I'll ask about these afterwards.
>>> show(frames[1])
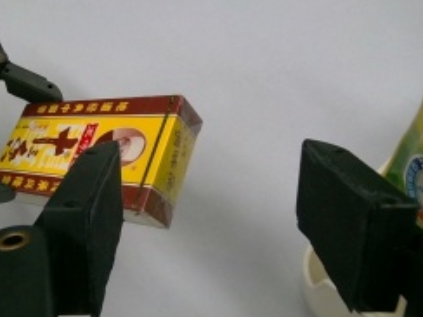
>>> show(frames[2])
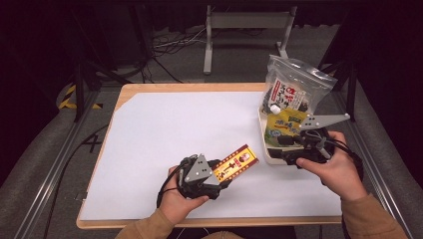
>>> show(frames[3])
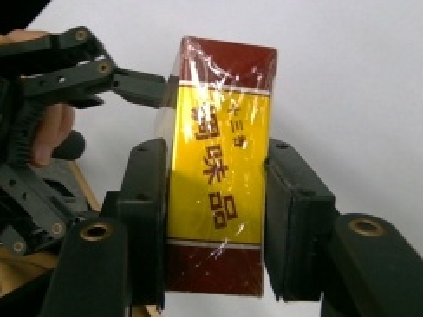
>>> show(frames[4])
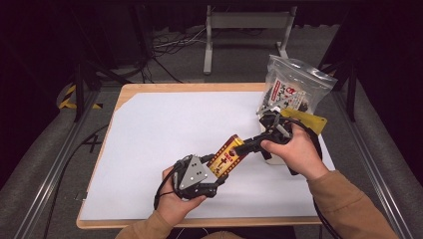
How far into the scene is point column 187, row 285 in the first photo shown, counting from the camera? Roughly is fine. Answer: Looks like 267 mm.
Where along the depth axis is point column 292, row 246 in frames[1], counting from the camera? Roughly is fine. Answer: The camera is 277 mm from point column 292, row 246 in frames[1].
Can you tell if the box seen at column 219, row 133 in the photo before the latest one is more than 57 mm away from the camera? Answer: yes
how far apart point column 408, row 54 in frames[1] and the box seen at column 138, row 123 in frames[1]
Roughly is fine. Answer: 294 mm
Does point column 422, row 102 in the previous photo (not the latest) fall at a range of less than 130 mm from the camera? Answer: no
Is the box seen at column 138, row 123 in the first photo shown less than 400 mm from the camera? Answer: yes
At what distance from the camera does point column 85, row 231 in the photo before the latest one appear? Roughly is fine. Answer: 68 mm.
